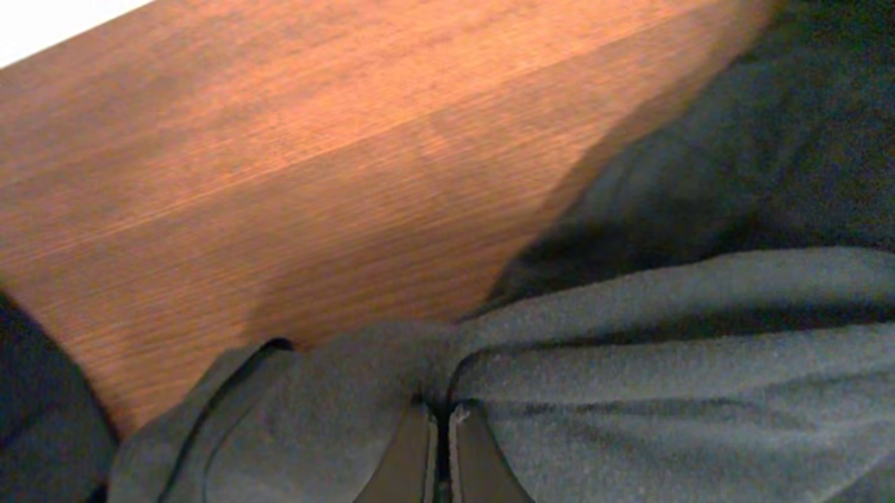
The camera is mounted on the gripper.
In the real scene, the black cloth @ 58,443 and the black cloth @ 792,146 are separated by 15.5 in, point to point.
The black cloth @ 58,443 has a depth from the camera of 9.3 in.
